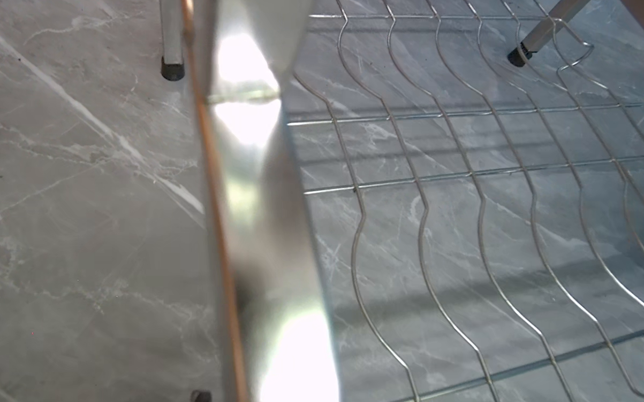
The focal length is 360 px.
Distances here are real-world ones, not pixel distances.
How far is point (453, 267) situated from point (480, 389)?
0.208 feet

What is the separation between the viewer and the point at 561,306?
0.255m

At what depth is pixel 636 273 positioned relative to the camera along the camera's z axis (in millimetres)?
290

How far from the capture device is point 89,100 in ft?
0.670

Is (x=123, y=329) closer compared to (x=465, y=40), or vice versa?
(x=123, y=329)

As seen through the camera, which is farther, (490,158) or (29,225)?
(490,158)

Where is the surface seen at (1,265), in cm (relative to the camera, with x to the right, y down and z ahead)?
(-15.6, 3.0, 14.9)

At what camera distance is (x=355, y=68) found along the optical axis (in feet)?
0.974

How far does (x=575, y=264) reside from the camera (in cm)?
27.6

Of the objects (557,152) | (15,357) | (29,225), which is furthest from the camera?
(557,152)

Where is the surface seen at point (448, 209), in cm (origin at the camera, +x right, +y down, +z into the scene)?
(8.1, 0.5, 26.1)

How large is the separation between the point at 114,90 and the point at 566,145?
1.141ft

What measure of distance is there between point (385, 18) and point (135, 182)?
0.856 feet

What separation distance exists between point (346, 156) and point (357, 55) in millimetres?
100

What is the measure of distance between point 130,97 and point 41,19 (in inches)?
3.48

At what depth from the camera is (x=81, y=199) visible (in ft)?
0.579

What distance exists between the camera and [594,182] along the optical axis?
32.3 cm

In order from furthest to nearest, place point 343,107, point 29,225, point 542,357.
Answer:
point 343,107 > point 542,357 > point 29,225

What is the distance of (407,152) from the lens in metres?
0.266

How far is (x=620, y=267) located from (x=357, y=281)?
194 millimetres

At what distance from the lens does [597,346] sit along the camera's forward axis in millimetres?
250

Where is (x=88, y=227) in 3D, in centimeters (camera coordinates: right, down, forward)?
(-12.4, 1.3, 17.1)
